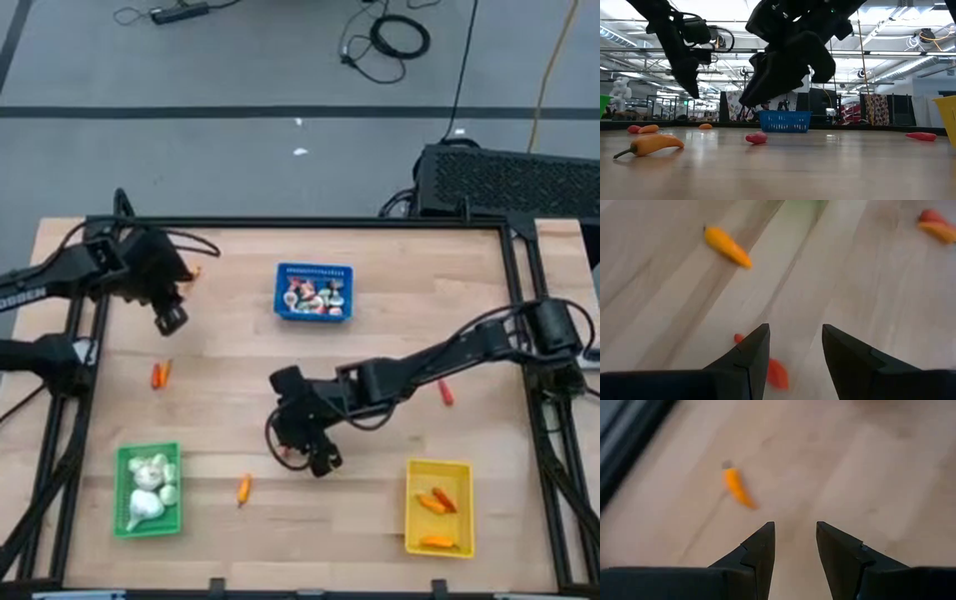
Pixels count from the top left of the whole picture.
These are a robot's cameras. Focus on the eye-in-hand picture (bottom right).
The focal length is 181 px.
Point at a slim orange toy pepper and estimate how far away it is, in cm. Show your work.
Pixel: (738, 488)
Opposite edges: (723, 462), (748, 508)
Size in the image = √((748 - 723)² + (508 - 462)²) = 52 px
Physical size ≈ 6.2 cm
Depth = focal length · physical size / size in the image = 181 · 6.2 / 52 = 21.6 cm
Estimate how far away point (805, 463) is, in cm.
20.0
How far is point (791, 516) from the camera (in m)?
0.196
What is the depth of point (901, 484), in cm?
18.8
